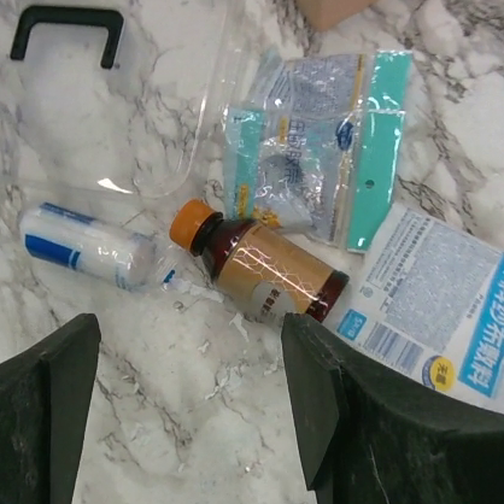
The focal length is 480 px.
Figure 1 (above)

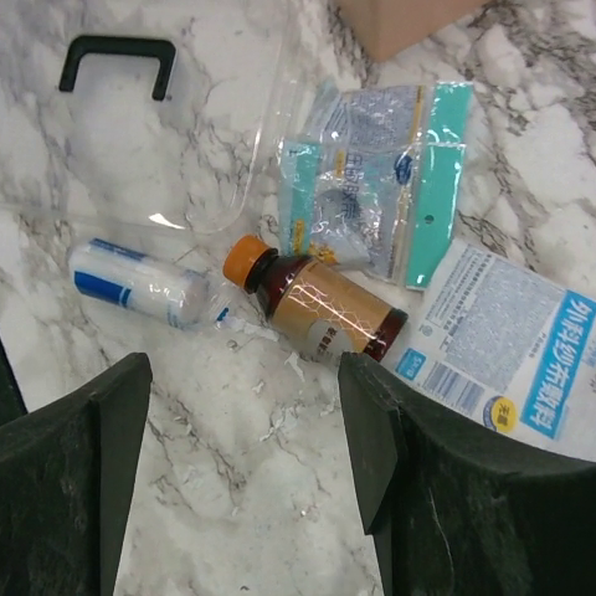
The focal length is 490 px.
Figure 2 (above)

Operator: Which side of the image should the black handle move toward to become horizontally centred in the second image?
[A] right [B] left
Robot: A
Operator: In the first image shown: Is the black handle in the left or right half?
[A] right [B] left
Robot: B
